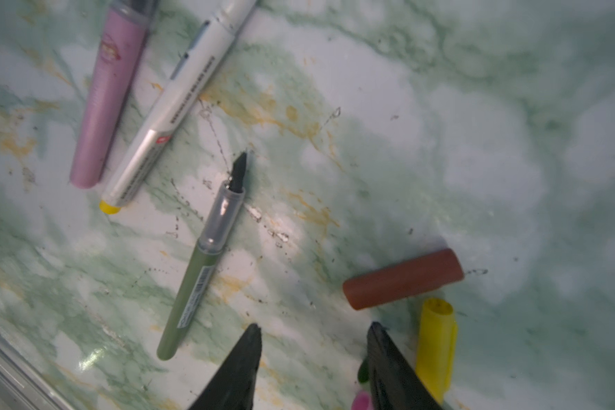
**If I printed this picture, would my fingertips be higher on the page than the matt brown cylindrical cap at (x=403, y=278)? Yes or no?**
No.

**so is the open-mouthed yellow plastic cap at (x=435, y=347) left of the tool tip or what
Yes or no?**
No.

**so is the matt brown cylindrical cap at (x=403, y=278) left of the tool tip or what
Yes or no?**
No.

